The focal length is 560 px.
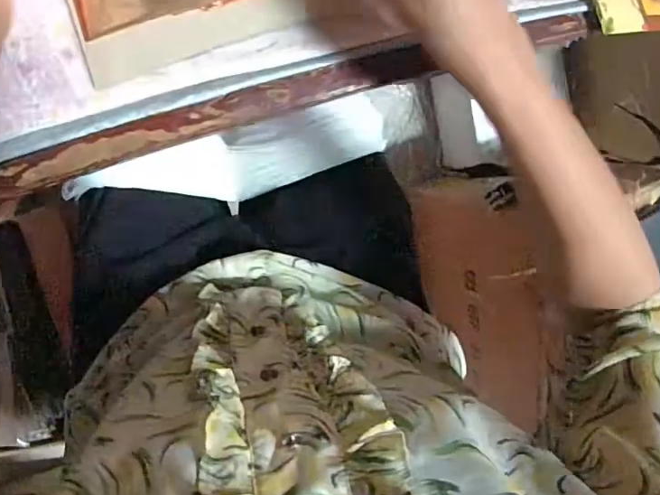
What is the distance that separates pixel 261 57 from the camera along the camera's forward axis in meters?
0.325

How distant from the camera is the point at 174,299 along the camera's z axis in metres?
0.457

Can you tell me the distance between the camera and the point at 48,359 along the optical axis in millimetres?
708

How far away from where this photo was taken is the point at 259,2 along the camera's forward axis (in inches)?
12.64

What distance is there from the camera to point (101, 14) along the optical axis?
0.299 metres

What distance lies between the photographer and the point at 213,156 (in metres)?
0.542

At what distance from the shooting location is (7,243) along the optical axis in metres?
0.698

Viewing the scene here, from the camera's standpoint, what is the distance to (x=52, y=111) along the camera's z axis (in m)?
0.298
